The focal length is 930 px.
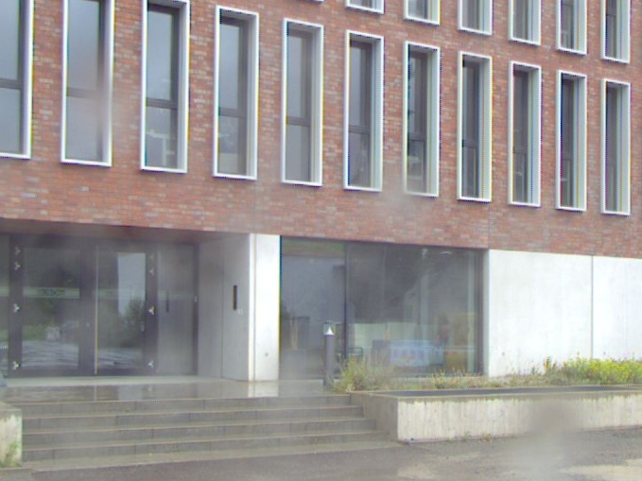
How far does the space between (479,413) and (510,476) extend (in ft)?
15.0

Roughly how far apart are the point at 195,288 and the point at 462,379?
264 inches

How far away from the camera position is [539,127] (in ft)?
67.7

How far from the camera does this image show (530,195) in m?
20.4

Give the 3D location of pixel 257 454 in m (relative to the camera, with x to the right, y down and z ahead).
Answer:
(-0.75, 2.42, 10.84)

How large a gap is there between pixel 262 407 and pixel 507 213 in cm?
906

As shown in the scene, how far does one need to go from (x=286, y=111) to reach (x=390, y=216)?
2.88m

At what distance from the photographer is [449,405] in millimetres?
13467

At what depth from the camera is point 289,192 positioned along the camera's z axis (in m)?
17.4

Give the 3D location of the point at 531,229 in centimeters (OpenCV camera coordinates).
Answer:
(455, -22, 2028)

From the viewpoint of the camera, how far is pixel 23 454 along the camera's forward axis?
1054cm

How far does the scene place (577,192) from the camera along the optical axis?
68.7 ft

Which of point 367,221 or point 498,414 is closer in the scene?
point 498,414

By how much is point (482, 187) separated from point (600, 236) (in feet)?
11.7

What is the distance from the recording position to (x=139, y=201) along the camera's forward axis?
15959mm

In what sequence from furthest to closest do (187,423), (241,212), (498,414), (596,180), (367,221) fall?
1. (596,180)
2. (367,221)
3. (241,212)
4. (498,414)
5. (187,423)

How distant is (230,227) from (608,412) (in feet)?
24.2

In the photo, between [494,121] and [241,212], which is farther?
[494,121]

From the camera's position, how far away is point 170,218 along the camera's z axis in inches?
640

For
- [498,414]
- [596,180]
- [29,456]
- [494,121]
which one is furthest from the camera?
[596,180]

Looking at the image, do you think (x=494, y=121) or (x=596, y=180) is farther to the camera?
(x=596, y=180)

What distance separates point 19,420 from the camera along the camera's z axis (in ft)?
36.2

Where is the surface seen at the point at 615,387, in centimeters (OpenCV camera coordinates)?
(480, 232, 1517)
